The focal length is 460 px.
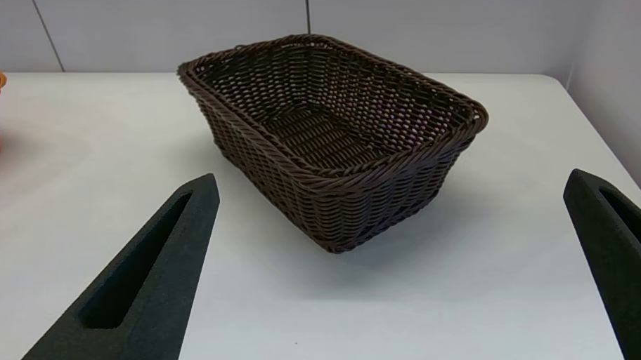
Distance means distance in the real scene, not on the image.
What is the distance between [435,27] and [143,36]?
1.386 ft

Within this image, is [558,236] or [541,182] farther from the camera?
[541,182]

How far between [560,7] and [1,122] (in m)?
0.75

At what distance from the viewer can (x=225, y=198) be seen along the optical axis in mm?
449

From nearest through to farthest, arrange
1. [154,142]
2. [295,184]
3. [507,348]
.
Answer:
[507,348] → [295,184] → [154,142]

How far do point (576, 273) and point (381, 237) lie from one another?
15.7cm

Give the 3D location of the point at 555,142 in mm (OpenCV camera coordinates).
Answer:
(267, -42, 500)

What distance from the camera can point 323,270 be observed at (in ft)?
1.18

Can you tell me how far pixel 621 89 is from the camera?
51.6cm

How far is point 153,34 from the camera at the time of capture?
0.69 m

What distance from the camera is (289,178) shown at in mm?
331

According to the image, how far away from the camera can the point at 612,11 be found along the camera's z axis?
547 millimetres

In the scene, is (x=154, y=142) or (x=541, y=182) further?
(x=154, y=142)

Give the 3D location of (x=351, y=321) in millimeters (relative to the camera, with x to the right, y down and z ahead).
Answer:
(22, 101, 317)

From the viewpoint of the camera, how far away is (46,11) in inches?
26.82

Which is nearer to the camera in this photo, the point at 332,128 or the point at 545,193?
the point at 545,193

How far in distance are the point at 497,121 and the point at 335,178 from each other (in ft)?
1.06

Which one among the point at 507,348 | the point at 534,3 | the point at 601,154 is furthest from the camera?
the point at 534,3

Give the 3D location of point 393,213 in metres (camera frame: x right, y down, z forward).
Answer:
(0.062, 0.029, 0.379)

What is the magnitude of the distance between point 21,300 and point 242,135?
0.21 metres

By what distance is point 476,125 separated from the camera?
37.0 cm

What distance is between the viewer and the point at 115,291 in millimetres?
86

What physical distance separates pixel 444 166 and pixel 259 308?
7.40 inches
